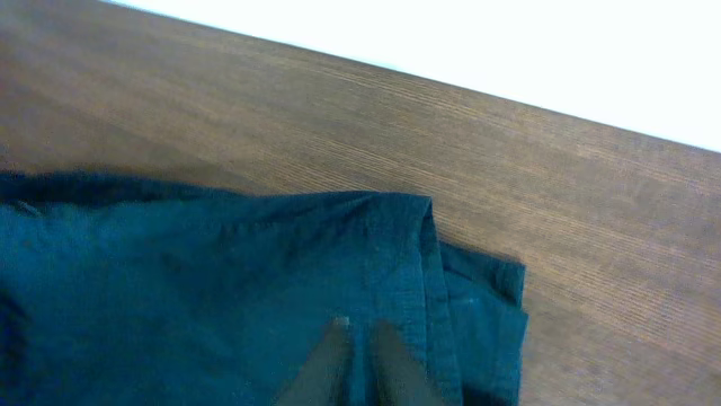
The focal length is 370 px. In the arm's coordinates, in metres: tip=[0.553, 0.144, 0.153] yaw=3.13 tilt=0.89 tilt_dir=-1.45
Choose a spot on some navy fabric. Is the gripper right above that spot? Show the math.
Navy fabric: at (178, 283)
Going straight down, the gripper lands at: (398, 361)
Offset right in the image ≈ -0.168 m
Offset up in the image ≈ 0.055 m
Image right, in the arm's axes = (cos(yaw), sin(yaw)) = (cos(3.13), sin(3.13)) = (-1.000, 0.012)
Image up, in the arm's axes = (-sin(yaw), cos(yaw)) = (-0.012, -1.000)
Move = offset right × image right + offset up × image up = -0.168 × (-1.000, 0.012) + 0.055 × (-0.012, -1.000) = (0.167, -0.057) m
Target = tip + move = (0.553, 0.144) + (0.167, -0.057) = (0.720, 0.087) m
Length of the move = √(0.167² + (-0.057)²) = 0.176 m
Lined up (within 0.02 m)? 0.176 ≥ 0.02, so no
